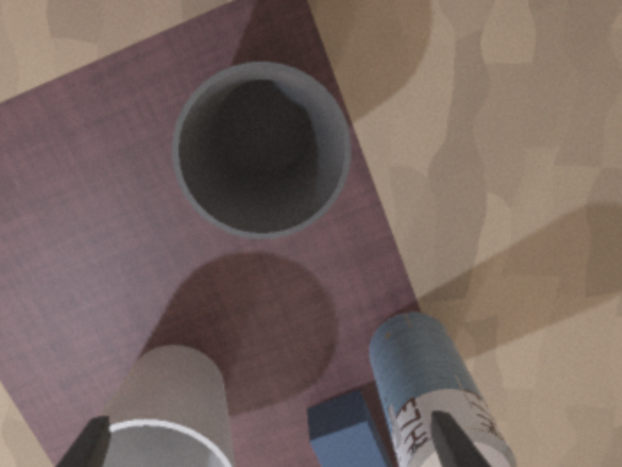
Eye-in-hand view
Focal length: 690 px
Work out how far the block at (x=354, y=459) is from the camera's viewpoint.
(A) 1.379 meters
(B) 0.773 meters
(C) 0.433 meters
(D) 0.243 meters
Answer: (C)
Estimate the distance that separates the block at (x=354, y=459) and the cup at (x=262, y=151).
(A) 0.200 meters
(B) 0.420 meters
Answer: (A)
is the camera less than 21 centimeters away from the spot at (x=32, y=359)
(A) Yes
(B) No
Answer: (B)
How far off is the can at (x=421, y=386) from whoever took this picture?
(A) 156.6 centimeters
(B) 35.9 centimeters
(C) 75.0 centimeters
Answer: (B)
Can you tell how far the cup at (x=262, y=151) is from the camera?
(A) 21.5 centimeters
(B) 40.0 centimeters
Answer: (B)
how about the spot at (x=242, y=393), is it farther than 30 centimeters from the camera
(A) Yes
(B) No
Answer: (A)
